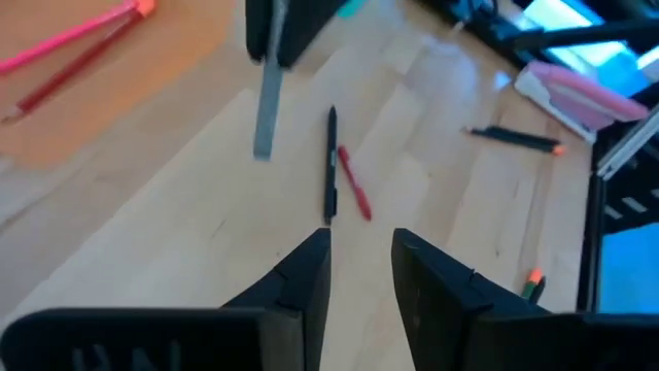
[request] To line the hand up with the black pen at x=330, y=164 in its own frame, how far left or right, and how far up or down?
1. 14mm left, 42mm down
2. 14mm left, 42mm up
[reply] 1.
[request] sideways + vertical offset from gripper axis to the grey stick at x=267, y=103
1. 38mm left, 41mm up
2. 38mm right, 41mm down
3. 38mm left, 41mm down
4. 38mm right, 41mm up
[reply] 1.
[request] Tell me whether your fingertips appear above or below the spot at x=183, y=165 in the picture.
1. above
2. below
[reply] 2.
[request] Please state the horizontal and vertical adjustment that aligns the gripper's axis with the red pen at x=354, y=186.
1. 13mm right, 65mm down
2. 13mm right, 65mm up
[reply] 1.
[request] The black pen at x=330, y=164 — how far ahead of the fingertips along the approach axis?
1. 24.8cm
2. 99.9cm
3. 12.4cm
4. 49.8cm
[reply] 1.
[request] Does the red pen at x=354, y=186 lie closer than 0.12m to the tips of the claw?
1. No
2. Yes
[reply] 1.
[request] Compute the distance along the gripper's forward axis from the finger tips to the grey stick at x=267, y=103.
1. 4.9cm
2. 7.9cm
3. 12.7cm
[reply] 1.
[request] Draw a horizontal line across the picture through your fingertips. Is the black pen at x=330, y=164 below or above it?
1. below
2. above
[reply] 2.
